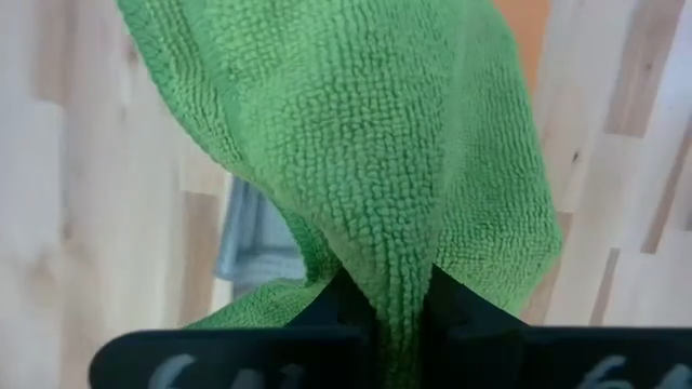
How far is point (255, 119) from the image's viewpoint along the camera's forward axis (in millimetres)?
87

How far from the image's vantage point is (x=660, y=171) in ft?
1.01

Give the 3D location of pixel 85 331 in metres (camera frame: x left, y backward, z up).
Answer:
(0.238, -0.313, -0.120)

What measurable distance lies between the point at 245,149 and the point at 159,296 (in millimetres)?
280

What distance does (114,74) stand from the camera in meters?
0.28

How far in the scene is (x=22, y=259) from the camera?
0.981 feet

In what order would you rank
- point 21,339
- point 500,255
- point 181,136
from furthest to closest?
point 21,339
point 181,136
point 500,255

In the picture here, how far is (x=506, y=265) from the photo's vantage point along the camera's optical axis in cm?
12.4

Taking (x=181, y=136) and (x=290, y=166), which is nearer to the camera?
(x=290, y=166)

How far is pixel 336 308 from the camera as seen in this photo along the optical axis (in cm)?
6.5

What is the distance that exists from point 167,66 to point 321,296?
0.235 ft

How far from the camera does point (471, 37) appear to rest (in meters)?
0.13

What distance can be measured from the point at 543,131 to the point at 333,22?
0.896ft

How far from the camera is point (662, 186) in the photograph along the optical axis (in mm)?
310

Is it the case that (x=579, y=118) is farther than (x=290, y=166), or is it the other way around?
(x=579, y=118)

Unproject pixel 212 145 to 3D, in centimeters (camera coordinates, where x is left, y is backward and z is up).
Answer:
(3.8, -9.6, 1.5)

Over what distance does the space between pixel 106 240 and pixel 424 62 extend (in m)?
0.32
